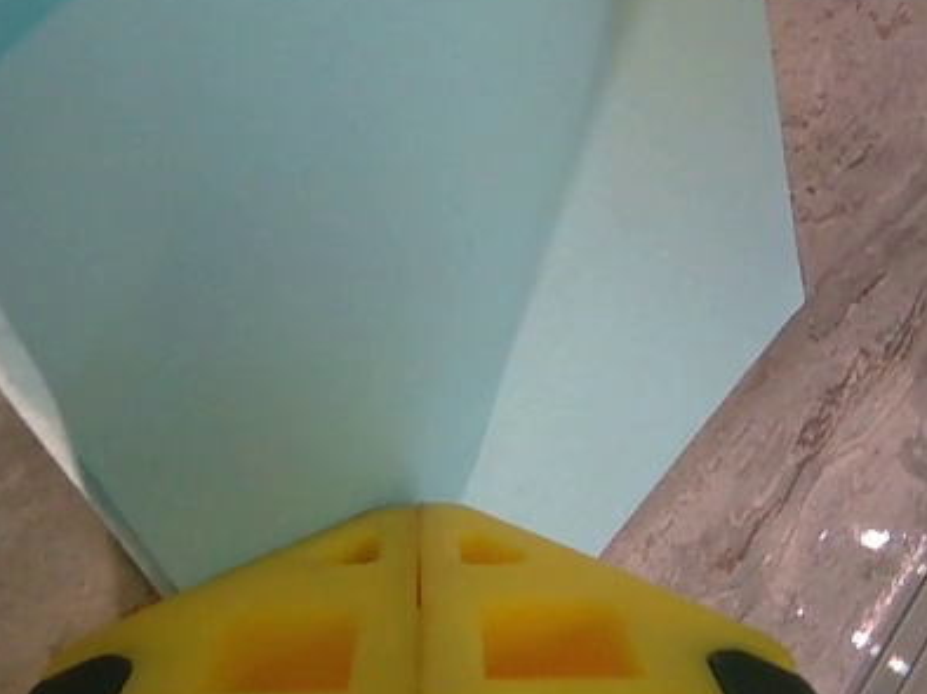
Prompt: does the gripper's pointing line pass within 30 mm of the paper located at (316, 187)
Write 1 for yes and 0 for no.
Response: 0

